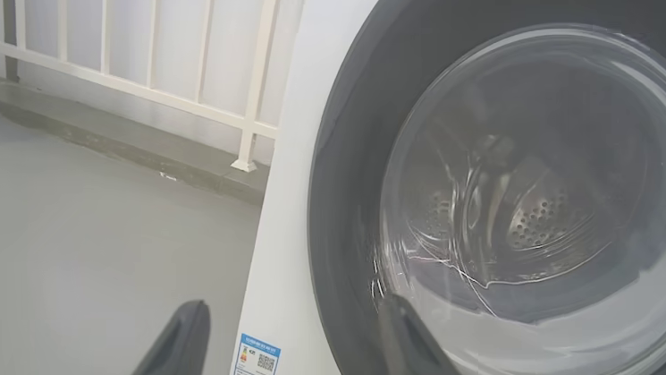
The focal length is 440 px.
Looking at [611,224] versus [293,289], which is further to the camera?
[293,289]

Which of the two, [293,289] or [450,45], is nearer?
[450,45]

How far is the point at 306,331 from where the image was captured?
0.61 metres

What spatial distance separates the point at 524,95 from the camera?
1.642ft

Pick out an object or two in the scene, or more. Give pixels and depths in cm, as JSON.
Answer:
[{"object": "white railing", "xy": [155, 8], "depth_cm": 153.3}]

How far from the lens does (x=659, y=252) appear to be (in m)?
0.50

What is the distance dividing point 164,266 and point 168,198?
1.346ft

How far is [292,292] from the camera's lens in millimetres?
603

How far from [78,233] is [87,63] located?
2.850 feet

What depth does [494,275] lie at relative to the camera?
568 millimetres

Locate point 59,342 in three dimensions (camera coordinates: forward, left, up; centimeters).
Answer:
(70.6, 47.7, -26.6)

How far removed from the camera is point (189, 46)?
1545mm

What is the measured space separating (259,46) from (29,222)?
2.786 ft

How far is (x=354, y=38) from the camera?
50.5 cm

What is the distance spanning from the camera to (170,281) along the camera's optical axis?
96.2 centimetres

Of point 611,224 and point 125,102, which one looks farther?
point 125,102

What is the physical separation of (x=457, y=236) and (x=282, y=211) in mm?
227

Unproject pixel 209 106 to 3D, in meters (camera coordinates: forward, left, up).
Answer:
(1.582, 0.430, 0.279)
